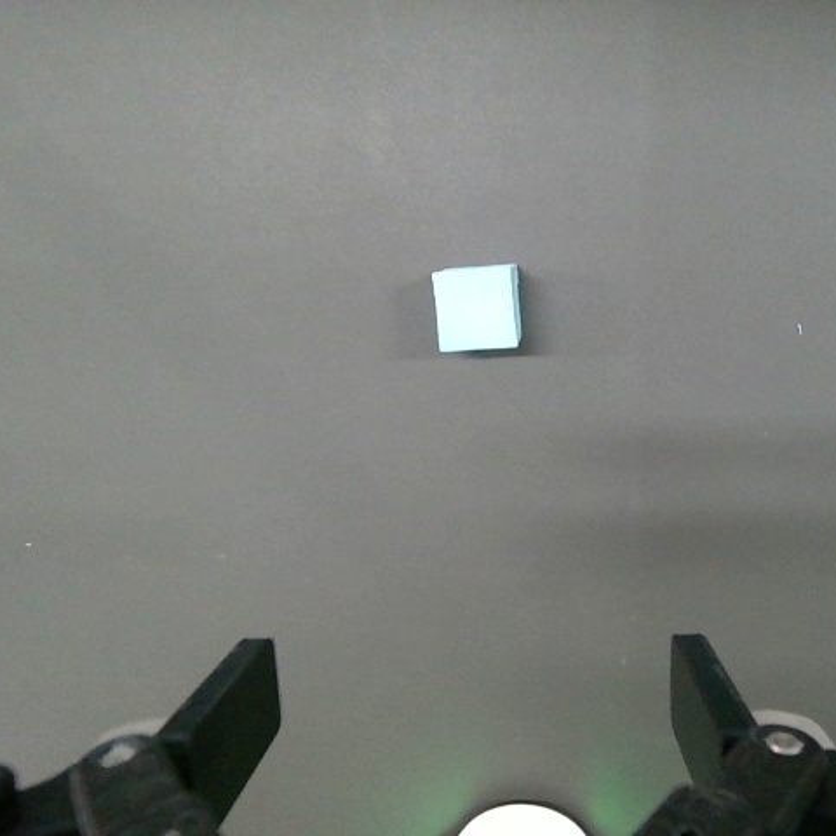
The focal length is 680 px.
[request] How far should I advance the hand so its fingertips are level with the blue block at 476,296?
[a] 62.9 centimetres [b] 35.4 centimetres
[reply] [b] 35.4 centimetres
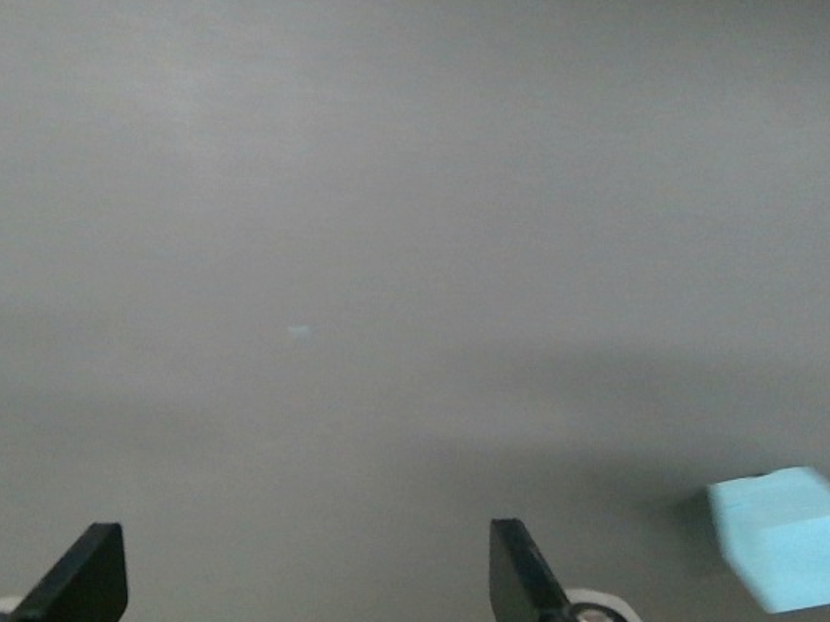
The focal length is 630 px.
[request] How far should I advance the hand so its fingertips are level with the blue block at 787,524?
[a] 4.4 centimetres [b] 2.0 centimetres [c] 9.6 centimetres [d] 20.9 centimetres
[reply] [d] 20.9 centimetres
